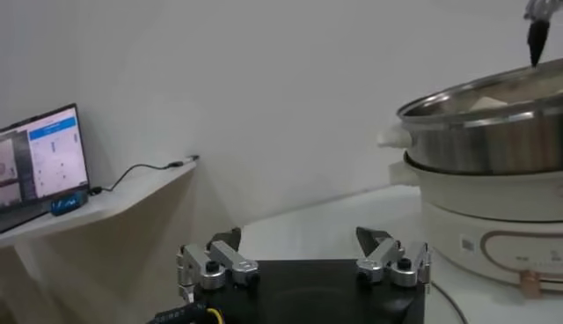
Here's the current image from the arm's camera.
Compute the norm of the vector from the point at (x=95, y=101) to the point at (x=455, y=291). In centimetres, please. 90.2
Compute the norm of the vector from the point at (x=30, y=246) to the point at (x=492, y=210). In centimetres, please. 122.8
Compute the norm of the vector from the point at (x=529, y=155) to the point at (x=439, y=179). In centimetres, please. 9.7
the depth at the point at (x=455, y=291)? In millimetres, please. 359
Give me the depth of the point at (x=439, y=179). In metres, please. 0.359
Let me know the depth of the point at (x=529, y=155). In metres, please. 0.276
